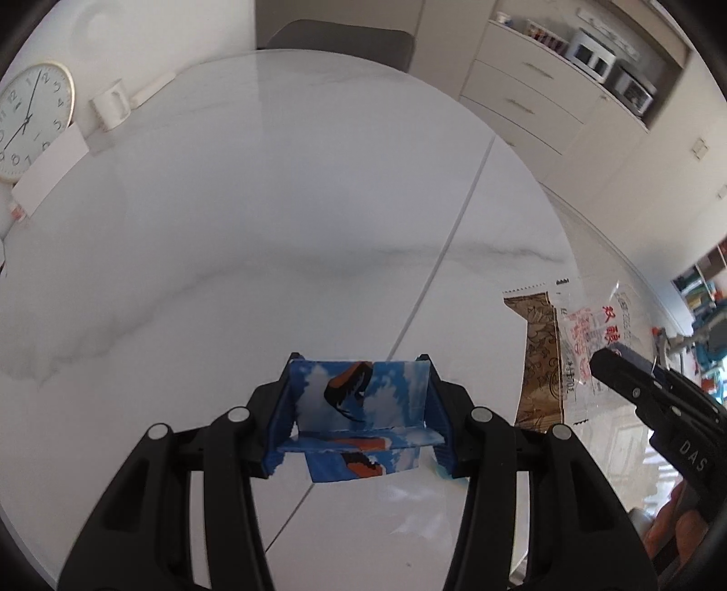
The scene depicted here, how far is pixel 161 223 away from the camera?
0.835 ft

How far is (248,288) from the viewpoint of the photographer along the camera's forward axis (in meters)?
0.237

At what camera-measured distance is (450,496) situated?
18.0cm

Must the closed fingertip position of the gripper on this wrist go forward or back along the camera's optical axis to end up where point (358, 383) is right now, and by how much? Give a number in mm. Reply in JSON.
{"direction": "back", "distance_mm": 37}

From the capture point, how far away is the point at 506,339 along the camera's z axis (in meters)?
0.247

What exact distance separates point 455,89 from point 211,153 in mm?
1773

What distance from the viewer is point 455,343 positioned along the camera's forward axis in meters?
0.239

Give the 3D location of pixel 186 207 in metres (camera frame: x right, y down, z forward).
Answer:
(-0.197, -0.101, 0.267)

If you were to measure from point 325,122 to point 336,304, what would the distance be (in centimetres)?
29.0

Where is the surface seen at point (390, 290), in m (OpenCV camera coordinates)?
(0.030, -0.005, 0.253)

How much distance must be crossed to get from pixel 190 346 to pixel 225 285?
0.064 metres

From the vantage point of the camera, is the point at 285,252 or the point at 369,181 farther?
the point at 369,181

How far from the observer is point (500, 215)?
1.048 ft

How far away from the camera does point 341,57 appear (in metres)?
0.513

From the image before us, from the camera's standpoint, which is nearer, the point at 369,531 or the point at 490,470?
the point at 490,470

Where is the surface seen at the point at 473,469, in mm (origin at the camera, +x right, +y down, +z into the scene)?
(32, 49, 63)

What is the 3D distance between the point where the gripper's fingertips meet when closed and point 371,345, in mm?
100

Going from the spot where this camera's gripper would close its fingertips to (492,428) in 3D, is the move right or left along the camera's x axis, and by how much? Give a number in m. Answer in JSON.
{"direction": "right", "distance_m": 0.039}

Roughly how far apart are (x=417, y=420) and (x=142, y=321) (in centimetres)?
25.5

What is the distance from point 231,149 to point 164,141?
150mm

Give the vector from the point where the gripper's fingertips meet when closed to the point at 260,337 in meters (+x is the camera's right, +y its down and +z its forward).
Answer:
(-0.081, -0.001, 0.090)

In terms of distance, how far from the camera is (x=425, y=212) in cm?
30.0

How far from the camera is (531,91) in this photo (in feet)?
3.587

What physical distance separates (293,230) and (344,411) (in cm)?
21.3

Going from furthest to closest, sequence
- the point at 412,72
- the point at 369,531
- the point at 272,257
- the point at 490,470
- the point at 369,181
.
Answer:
1. the point at 412,72
2. the point at 369,181
3. the point at 272,257
4. the point at 369,531
5. the point at 490,470

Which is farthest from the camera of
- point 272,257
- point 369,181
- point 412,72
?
point 412,72

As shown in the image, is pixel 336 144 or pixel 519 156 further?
pixel 519 156
